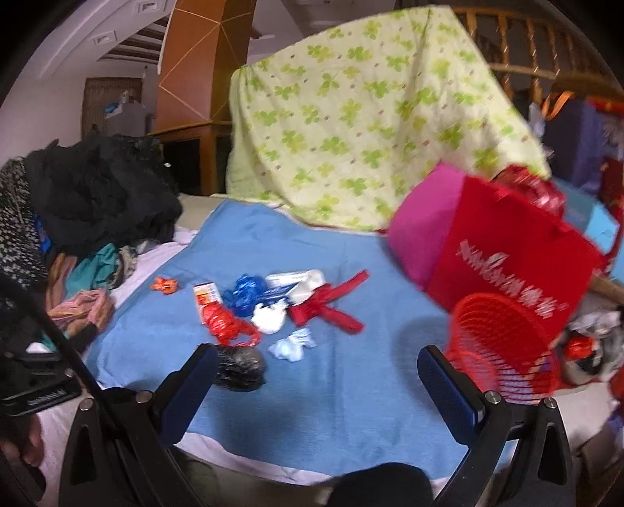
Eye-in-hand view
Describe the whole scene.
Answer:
A blue cloth is spread out with a small pile of crumpled bags, wads and little boxes in the middle. Dark clothes and folded fabrics are heaped on the left, while a red bag, a red basket and a pink cushion are on the right. A pale yellow printed fabric stands at the back, and black gripper jaws reach in from the bottom.
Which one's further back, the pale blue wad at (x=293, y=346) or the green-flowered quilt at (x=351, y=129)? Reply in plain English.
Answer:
It would be the green-flowered quilt.
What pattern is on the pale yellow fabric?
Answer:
It has a print of green, clover-like leaf shapes.
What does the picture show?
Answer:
It shows a cluttered room where black grippers face a blue cloth with small crumpled items scattered on it.
